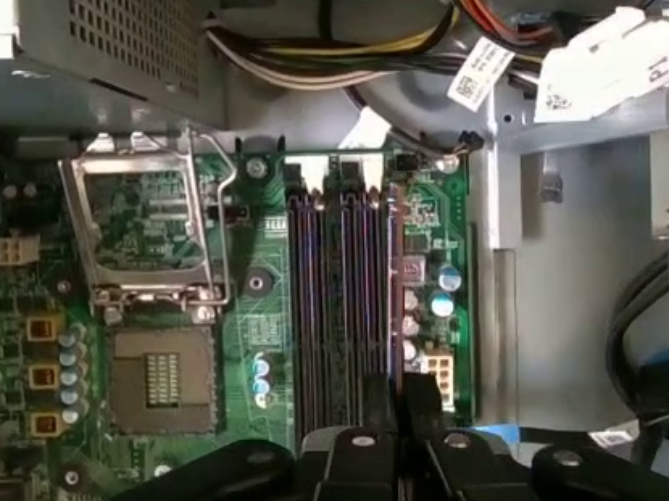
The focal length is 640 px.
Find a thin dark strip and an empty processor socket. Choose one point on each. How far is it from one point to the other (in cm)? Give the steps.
Thin dark strip: at (395, 293), depth ≈ 24.0 cm
Empty processor socket: at (162, 372), depth ≈ 24.4 cm
Offset across the image ≈ 9.5 cm
Depth offset = 24.4 − 24.0 = 0.4 cm
Total distance = √(offset across the image² + depth offset²) = √(9.5² + 0.4²) = 9.5 cm
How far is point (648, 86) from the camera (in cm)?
11.9
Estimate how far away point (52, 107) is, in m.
0.160
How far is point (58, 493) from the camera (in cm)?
24.8
